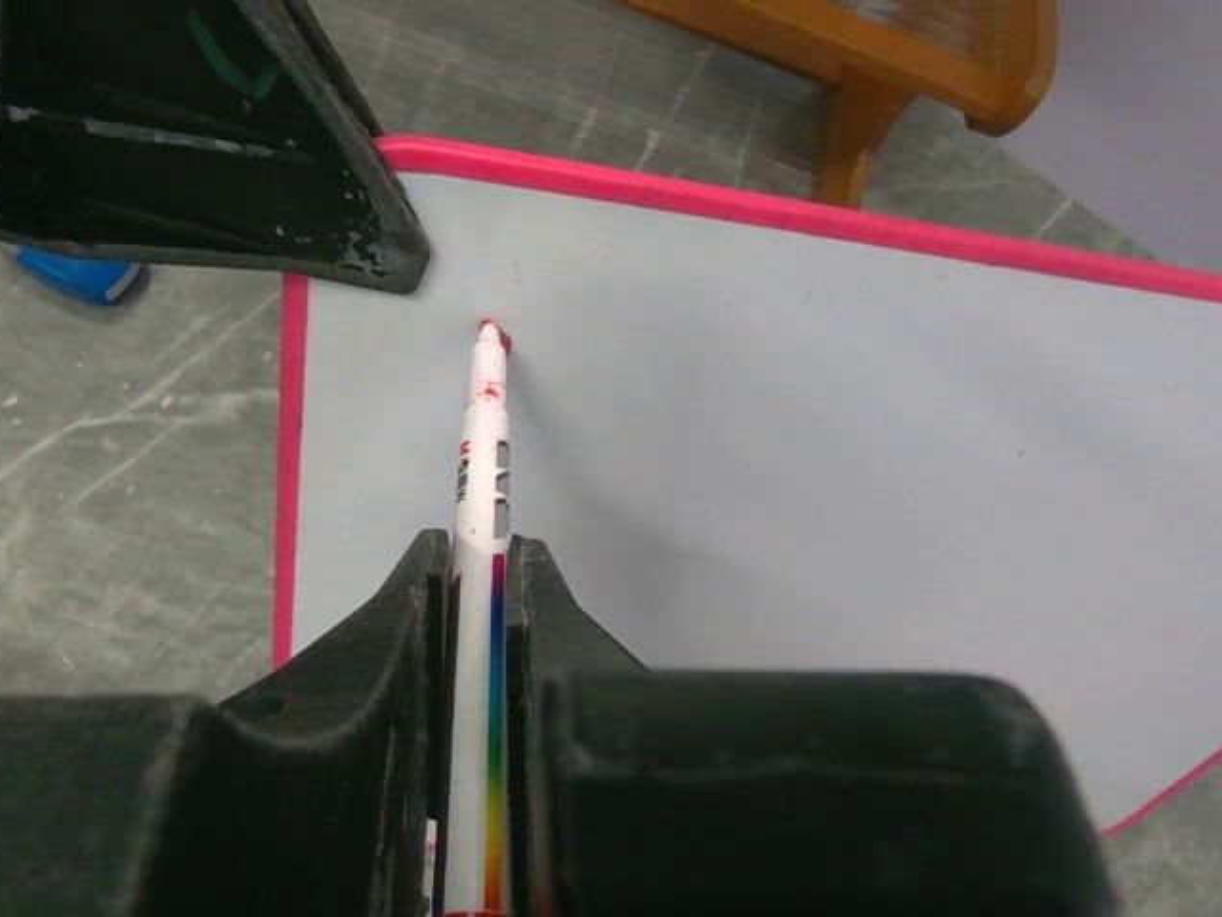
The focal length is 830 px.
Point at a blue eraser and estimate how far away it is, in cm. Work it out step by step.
Location: (86, 277)
Endpoints: (25, 271), (131, 286)
Span in the image = √((131 - 25)² + (286 - 271)²) = 107 px
Physical span ≈ 4.7 cm
Depth = focal length × physical span / span in the image = 830 × 4.7 / 107 = 36.5 cm
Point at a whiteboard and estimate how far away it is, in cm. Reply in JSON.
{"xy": [890, 457], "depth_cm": 24.3}
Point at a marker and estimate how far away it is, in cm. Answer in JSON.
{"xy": [474, 839], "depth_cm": 10.5}
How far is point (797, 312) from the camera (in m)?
0.206
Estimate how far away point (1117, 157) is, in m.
0.545
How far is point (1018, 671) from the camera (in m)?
0.321
